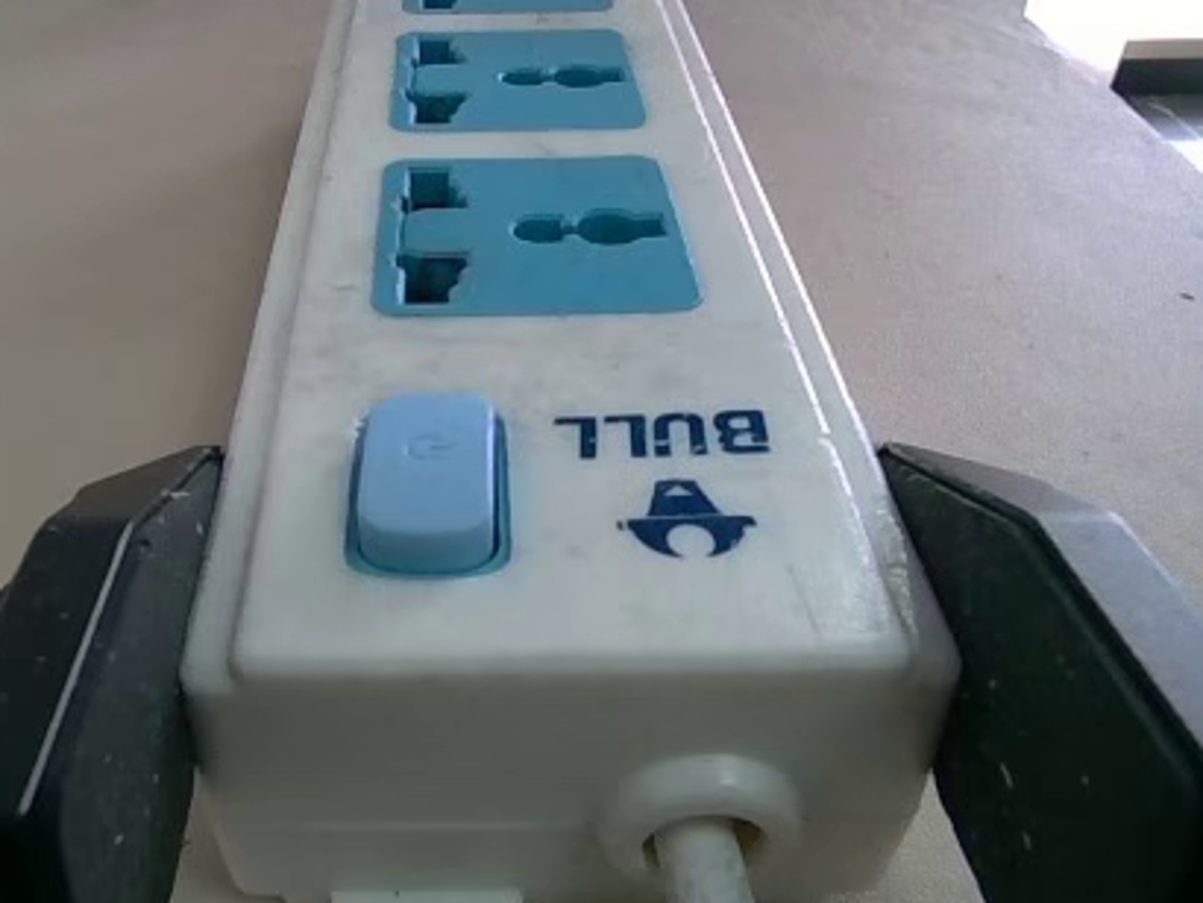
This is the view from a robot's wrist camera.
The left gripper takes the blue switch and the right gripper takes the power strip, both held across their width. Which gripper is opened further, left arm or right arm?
right arm
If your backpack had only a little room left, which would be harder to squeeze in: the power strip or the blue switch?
the power strip
